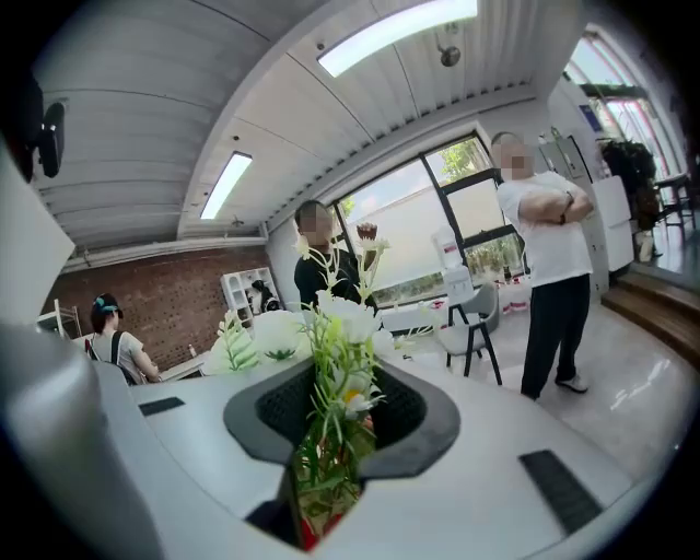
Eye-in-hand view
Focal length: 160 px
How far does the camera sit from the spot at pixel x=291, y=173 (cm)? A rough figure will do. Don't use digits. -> Two hundred twenty-one centimetres
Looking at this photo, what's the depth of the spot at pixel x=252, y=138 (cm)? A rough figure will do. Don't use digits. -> One hundred thirty-three centimetres
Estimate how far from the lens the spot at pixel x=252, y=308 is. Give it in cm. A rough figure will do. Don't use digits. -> Two hundred ninety-four centimetres
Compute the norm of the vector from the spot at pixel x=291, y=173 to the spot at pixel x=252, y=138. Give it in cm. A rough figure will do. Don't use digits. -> Ninety-one centimetres
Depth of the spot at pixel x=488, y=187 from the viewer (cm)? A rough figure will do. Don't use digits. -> One hundred seventy-eight centimetres
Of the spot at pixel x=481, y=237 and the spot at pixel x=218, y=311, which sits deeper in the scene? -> The spot at pixel x=218, y=311
